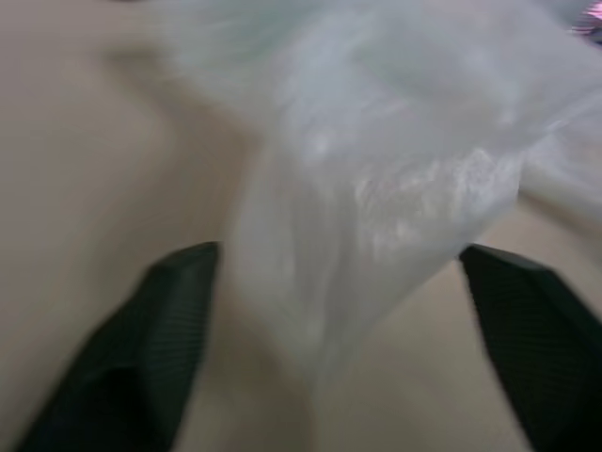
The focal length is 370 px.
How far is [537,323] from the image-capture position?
7.0cm

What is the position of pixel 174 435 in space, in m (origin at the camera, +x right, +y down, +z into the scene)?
(-0.024, 0.040, 0.070)

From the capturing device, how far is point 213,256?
0.09 m

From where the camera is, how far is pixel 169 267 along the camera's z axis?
0.07 metres

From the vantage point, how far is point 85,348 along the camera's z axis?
6.1cm

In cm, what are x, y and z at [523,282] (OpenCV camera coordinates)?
(4.5, 1.1, 7.5)

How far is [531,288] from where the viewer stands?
0.236 feet

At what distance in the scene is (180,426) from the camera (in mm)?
73

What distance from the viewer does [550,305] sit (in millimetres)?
67

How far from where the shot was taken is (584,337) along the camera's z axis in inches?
2.40

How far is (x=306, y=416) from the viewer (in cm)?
9.0

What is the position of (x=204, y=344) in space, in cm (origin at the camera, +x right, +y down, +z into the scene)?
(-2.2, 2.7, 8.5)
